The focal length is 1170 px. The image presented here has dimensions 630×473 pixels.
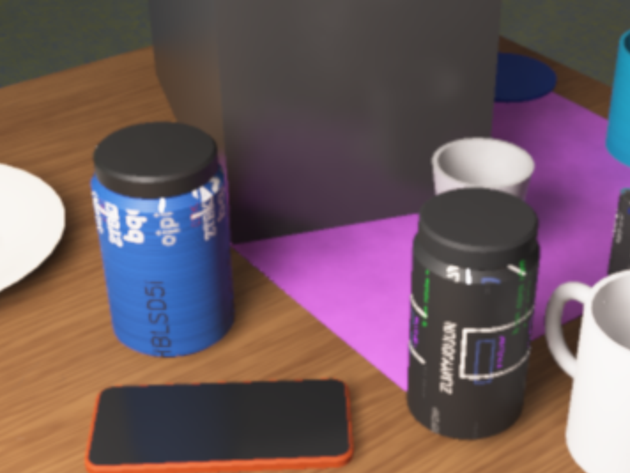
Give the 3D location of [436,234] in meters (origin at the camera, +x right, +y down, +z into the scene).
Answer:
(0.063, -0.001, 0.612)

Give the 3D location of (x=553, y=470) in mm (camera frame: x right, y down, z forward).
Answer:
(135, 133, 655)

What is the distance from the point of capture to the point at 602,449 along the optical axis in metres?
0.635

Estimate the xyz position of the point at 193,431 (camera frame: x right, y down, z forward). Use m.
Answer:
(-0.070, 0.112, 0.678)

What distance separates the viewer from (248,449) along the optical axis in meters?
0.664

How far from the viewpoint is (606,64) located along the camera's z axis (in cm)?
279.8

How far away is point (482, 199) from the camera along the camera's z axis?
64.1 centimetres

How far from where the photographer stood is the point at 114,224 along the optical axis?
69.7 cm

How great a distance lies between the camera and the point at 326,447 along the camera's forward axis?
66.4cm

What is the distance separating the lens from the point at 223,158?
0.823 metres

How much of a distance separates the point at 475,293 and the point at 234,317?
0.695 feet

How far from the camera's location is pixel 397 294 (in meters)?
0.800

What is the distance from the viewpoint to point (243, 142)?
81.4cm
